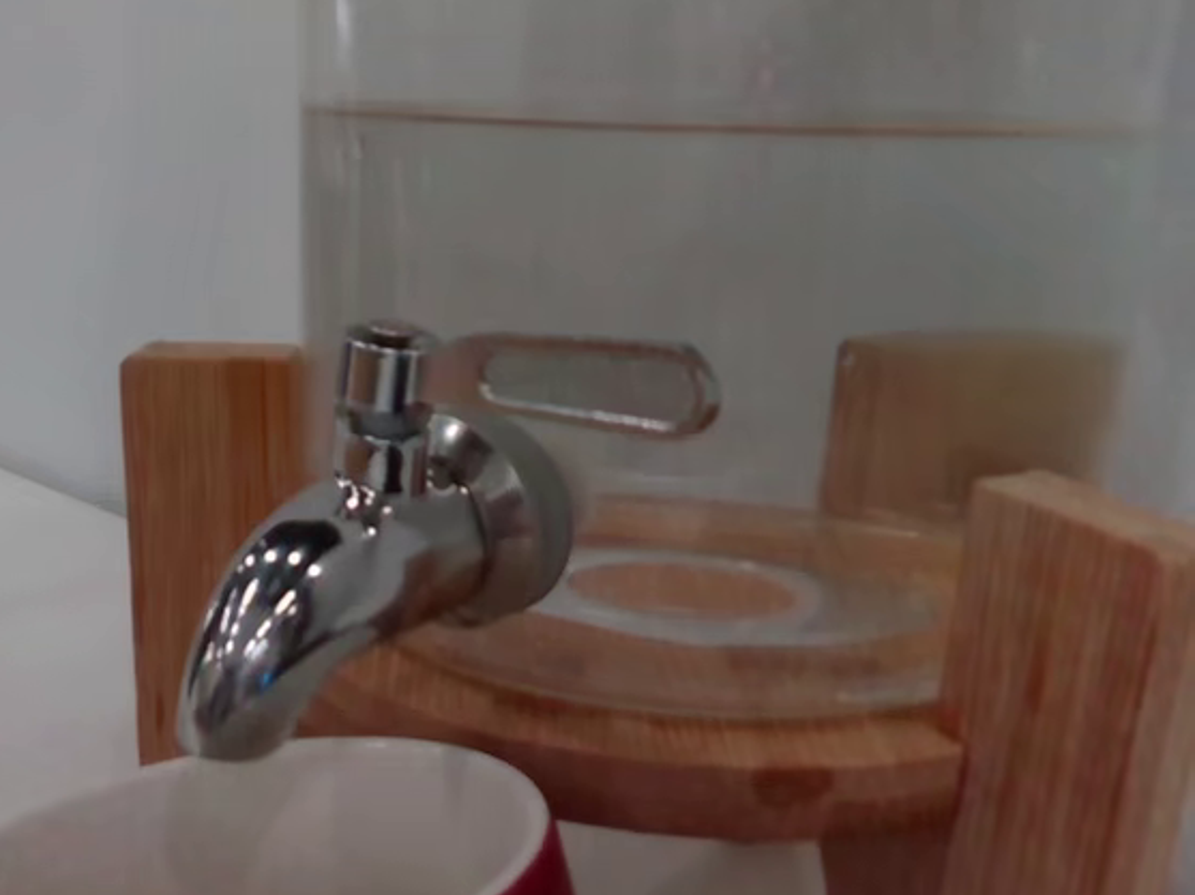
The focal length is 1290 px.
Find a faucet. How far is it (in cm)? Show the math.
Pixel: (438, 520)
Opposite edges: (180, 740), (567, 338)
Span in pixels = √((567 - 180)² + (740 - 338)²) = 558 px
True span ≈ 7.4 cm
Depth = focal length × true span / span in pixels = 1290 × 7.4 / 558 = 17.1 cm
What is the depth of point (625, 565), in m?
0.217
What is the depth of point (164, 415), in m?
0.258
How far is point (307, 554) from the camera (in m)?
0.175
